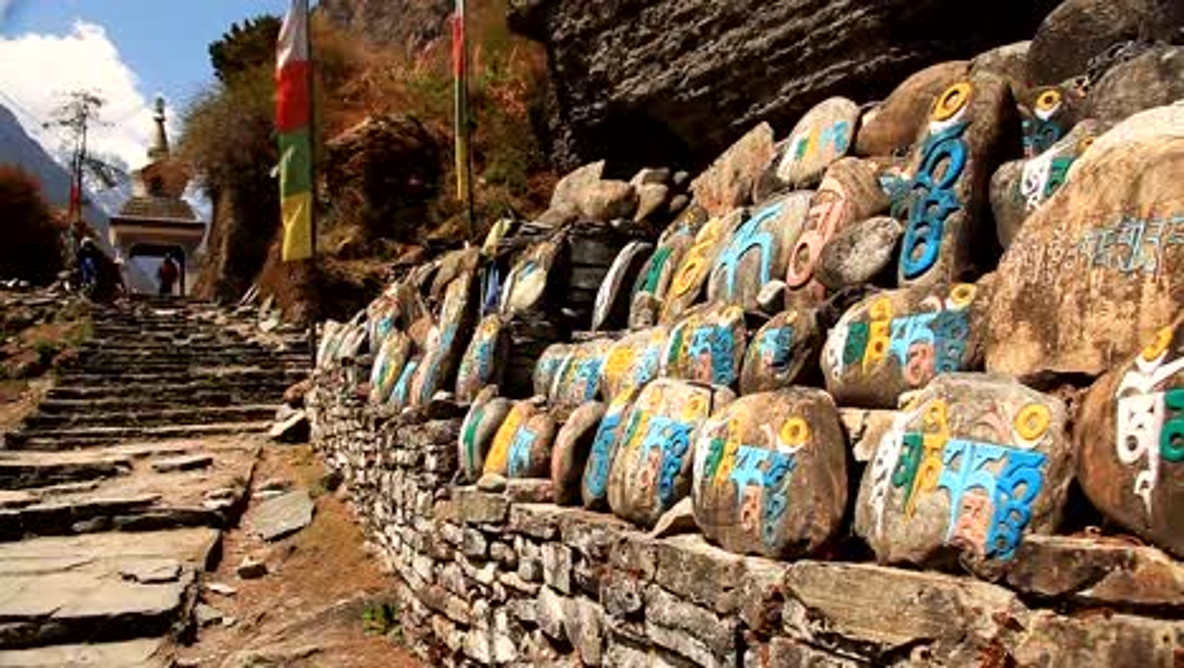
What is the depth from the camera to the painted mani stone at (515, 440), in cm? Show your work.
Edge pixels: (520, 401), (520, 478)
Real size parallel to the image plane ≈ 32.2 cm
Apparent size = 478 - 401 = 77 px
Focal length ≈ 990 px
Distance = focal length · real size / apparent size = 990 · 32.2 / 77 = 414.0 cm
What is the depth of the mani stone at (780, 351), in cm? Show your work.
Edge pixels: (780, 312), (780, 388)
Real size parallel to the image plane ≈ 21.9 cm
Apparent size = 388 - 312 = 76 px
Distance = focal length · real size / apparent size = 990 · 21.9 / 76 = 285.3 cm
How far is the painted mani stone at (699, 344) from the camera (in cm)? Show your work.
Edge pixels: (665, 345), (746, 345)
Real size parallel to the image plane ≈ 26.6 cm
Apparent size = 746 - 665 = 81 px
Distance = focal length · real size / apparent size = 990 · 26.6 / 81 = 325.1 cm
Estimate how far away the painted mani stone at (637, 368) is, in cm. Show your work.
Edge pixels: (664, 327), (603, 400)
Real size parallel to the image plane ≈ 36.7 cm
Apparent size = √((664 - 603)² + (400 - 327)²) = 95 px
Distance = focal length · real size / apparent size = 990 · 36.7 / 95 = 382.5 cm
